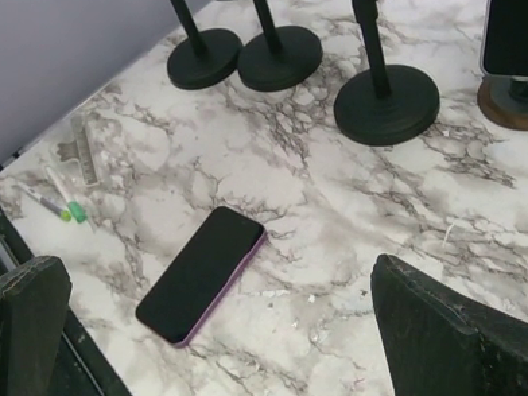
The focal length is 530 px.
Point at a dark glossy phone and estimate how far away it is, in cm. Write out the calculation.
Position in the image: (216, 255)
Opposite edges: (156, 333), (243, 217)
Apparent size = √((243 - 156)² + (333 - 217)²) = 145 px
True size ≈ 14.5 cm
Distance = focal length · true size / apparent size = 530 · 14.5 / 145 = 53.0 cm
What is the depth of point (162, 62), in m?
0.780
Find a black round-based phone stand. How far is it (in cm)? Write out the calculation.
Position in the image: (396, 117)
Opposite edges: (335, 118), (439, 94)
Apparent size = √((439 - 335)² + (118 - 94)²) = 107 px
True size ≈ 11.0 cm
Distance = focal length · true size / apparent size = 530 · 11.0 / 107 = 54.5 cm
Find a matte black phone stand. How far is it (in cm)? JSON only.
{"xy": [201, 61], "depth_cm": 72.3}
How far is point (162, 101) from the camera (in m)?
0.724
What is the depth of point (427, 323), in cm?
10.5
